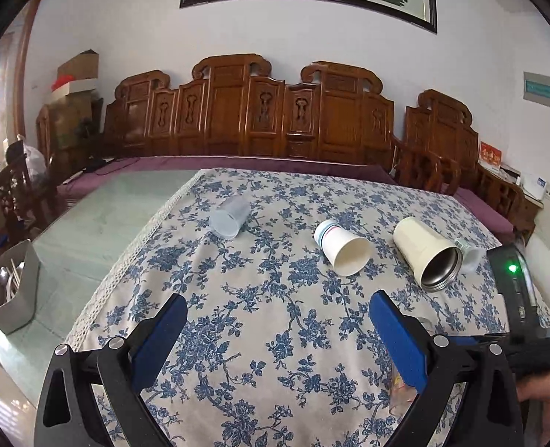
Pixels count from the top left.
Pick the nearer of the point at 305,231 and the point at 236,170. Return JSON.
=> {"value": "point at 305,231"}
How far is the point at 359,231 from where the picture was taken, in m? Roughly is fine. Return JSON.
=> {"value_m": 0.46}
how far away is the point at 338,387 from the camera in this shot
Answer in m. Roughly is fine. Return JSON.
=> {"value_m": 0.19}
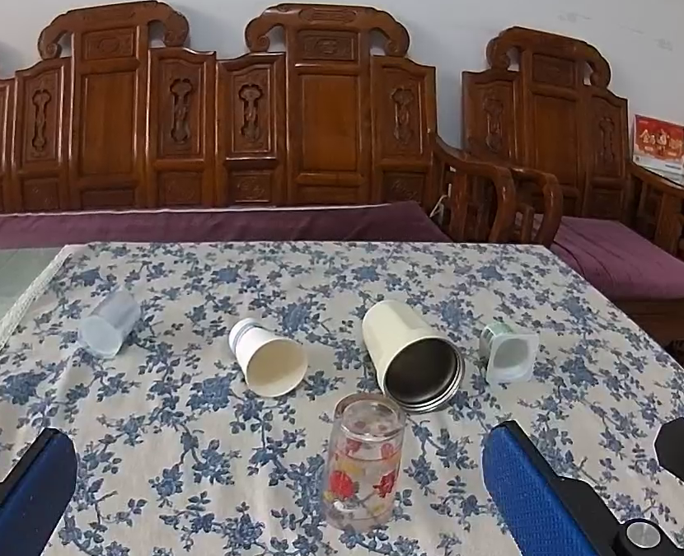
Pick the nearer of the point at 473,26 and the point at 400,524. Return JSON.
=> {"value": "point at 400,524"}
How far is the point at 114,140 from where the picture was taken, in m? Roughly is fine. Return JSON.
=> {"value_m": 1.46}
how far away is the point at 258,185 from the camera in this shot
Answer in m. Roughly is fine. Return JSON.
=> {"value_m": 1.55}
